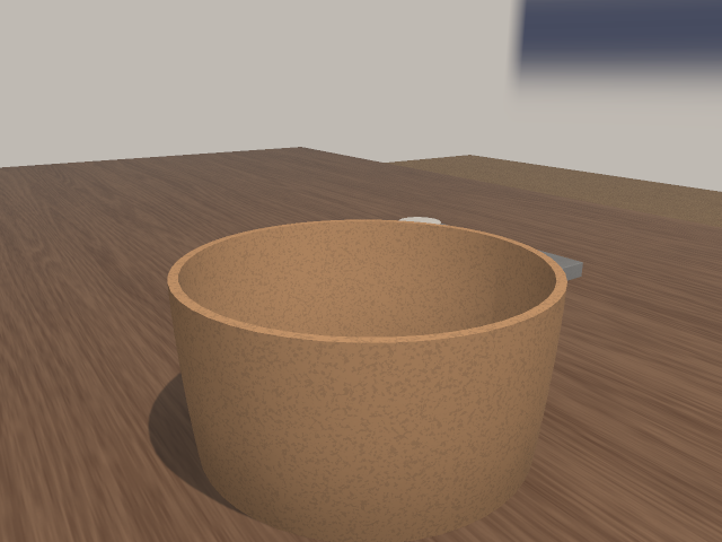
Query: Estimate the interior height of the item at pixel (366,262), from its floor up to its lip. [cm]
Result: 7
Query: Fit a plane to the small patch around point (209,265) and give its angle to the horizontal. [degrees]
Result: 89
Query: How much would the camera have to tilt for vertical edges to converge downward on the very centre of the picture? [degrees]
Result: 72
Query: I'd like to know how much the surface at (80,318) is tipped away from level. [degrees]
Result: 0
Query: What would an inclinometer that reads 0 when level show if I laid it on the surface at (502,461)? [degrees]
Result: 84
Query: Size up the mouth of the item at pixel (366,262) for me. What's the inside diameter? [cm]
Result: 14
